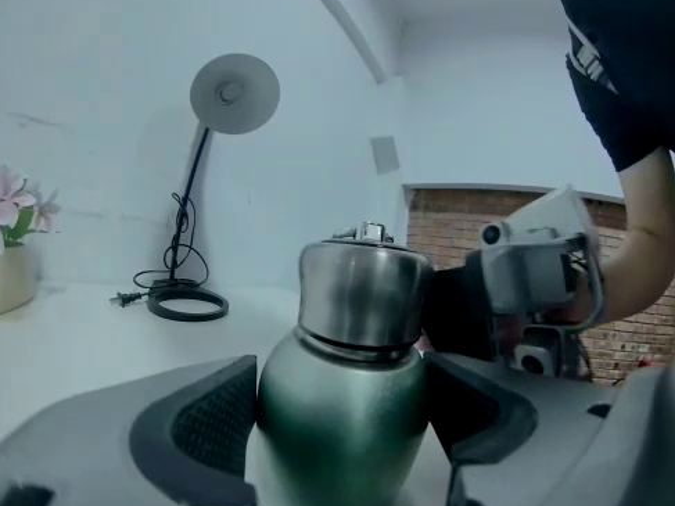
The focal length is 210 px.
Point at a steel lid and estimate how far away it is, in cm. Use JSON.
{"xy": [365, 290], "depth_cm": 7.8}
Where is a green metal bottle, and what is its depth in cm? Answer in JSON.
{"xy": [340, 435], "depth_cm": 6.7}
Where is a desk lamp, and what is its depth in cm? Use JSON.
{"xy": [232, 94], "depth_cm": 29.8}
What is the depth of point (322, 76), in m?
0.751
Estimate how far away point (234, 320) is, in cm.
32.4
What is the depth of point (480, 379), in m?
0.068
